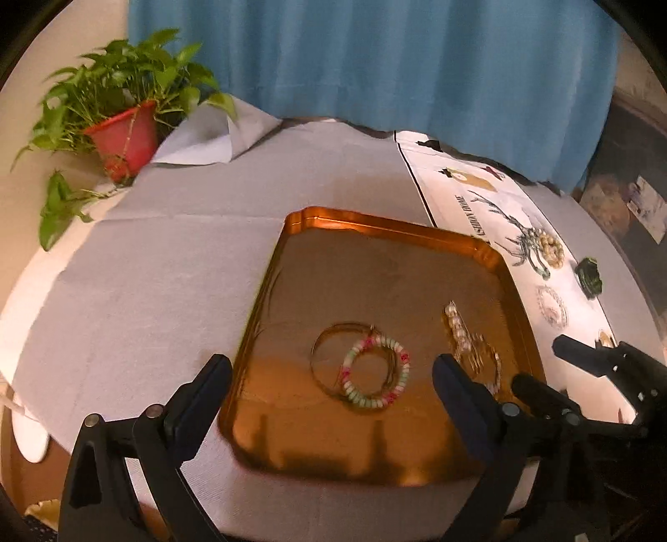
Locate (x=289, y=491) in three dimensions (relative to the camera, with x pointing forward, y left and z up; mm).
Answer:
(119, 26, -130)

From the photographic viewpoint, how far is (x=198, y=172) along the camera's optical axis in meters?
0.366

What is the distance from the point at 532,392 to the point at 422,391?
0.272 feet

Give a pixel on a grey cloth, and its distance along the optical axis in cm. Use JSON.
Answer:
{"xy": [167, 267], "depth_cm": 22.8}

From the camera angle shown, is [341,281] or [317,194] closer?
[341,281]

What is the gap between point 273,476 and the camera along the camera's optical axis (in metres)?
0.125

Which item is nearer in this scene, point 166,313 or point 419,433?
point 419,433

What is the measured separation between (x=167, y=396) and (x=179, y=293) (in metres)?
0.098

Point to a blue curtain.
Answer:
(375,63)

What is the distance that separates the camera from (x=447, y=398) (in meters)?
0.091

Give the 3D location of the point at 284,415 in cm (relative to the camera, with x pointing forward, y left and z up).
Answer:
(15.5, 3.2, -8.9)

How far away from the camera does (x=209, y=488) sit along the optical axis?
4.41 inches

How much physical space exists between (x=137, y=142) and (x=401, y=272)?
47.7 centimetres

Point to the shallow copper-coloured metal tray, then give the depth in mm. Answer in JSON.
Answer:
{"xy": [375, 227], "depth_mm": 281}

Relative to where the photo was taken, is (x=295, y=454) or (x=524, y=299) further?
(x=524, y=299)

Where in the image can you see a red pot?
[125, 134]

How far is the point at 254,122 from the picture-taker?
1.328 feet

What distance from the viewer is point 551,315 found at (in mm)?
224

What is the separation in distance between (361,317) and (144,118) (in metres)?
0.469

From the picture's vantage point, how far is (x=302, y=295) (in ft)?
0.722

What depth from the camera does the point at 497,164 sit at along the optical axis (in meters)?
0.535

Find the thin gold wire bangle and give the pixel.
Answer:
(329, 346)
